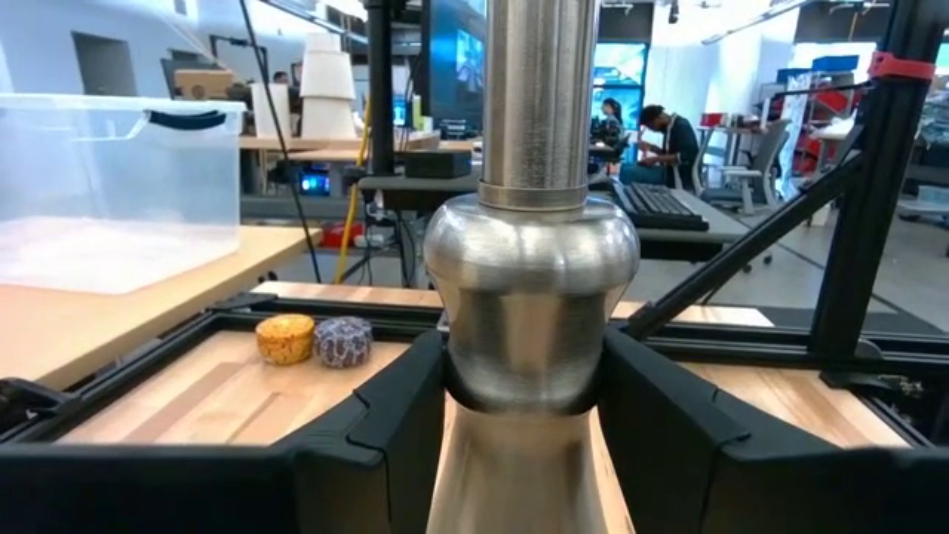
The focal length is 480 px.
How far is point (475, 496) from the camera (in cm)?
9.7
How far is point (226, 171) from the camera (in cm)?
81.4
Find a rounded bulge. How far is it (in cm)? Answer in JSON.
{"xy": [490, 356], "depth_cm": 8.8}
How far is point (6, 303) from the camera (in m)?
0.630
